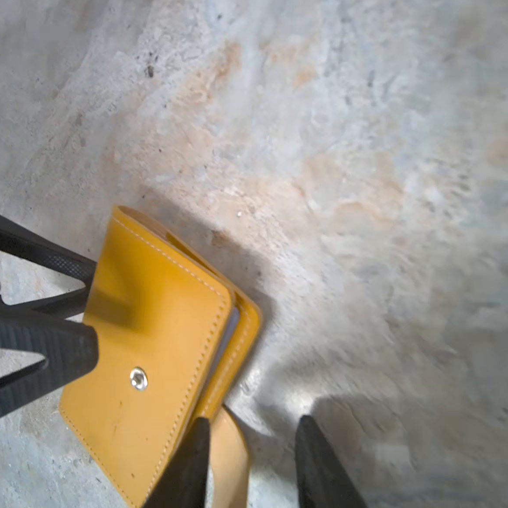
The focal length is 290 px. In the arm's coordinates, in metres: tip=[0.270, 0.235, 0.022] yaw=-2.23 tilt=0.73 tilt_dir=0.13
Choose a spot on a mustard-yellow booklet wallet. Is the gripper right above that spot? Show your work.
Mustard-yellow booklet wallet: pixel (174, 321)
Going straight down, the gripper lands at: (270, 413)
Error right in the picture: about -0.025 m
Error up in the picture: about 0.031 m
Picture right, in the arm's axes = (cos(yaw), sin(yaw)) = (cos(-2.23), sin(-2.23)) = (-0.612, -0.790)
Picture up, in the arm's axes = (-sin(yaw), cos(yaw)) = (0.790, -0.612)
Move = error right * picture right + error up * picture up = -0.025 * (-0.612, -0.790) + 0.031 * (0.790, -0.612) = (0.040, 0.001) m
Goal = tip + move = (0.270, 0.235) + (0.040, 0.001) = (0.310, 0.236) m
Distance to move = sqrt(0.040^2 + 0.001^2) = 0.040 m
Lined up (within 0.02 m)? 0.040 >= 0.02, so no
